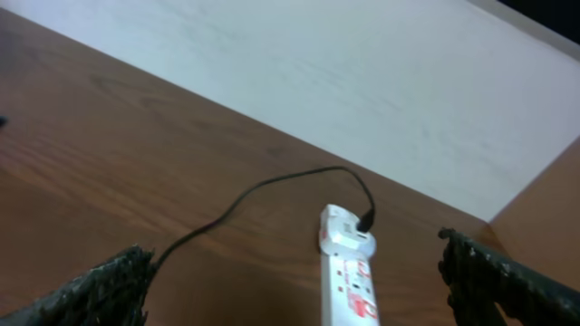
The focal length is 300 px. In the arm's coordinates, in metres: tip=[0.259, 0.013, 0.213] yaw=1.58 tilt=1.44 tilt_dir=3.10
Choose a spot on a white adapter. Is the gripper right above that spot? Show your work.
White adapter: at (347, 244)
Where the gripper would land: below the image
Error right in the image ≈ 0.146 m
Error up in the image ≈ 0.191 m
Image right, in the arm's axes = (cos(yaw), sin(yaw)) = (cos(1.58), sin(1.58)) = (-0.009, 1.000)
Image up, in the arm's axes = (-sin(yaw), cos(yaw)) = (-1.000, -0.009)
Move = error right · image right + error up · image up = 0.146 · (-0.009, 1.000) + 0.191 · (-1.000, -0.009) = (-0.192, 0.144) m
New position = tip + move = (0.259, 0.013) + (-0.192, 0.144) = (0.067, 0.157) m
Distance to move = √((-0.192)² + 0.144²) = 0.240 m
Lined up (within 0.02 m)? 0.240 ≥ 0.02, so no
